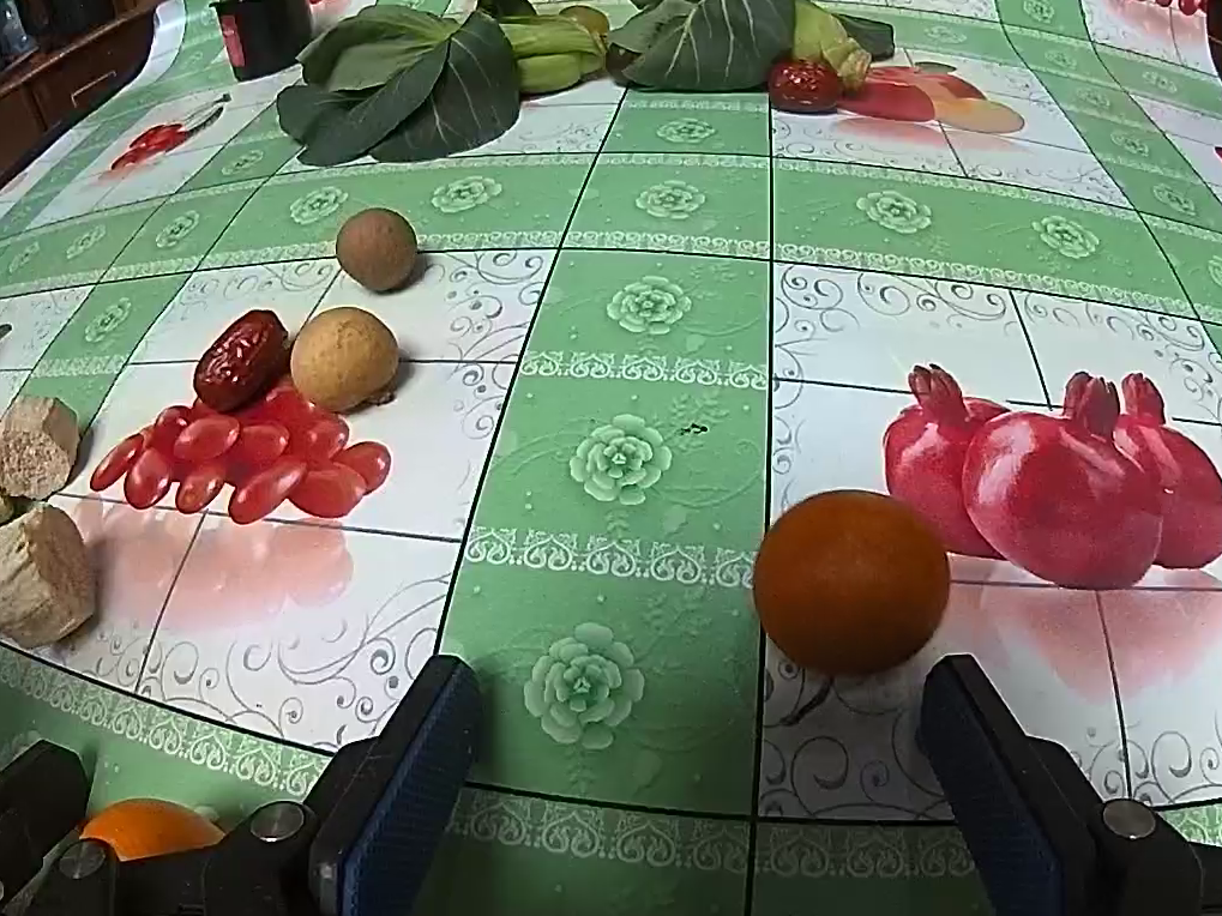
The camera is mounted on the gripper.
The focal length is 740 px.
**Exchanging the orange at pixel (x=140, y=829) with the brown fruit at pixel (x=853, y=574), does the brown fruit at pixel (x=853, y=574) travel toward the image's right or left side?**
left

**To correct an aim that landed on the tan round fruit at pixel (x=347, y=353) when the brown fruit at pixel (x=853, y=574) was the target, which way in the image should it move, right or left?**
right

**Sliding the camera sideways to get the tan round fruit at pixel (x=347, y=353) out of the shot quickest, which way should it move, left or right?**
right

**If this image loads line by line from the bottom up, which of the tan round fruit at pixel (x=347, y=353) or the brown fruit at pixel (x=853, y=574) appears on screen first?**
the brown fruit

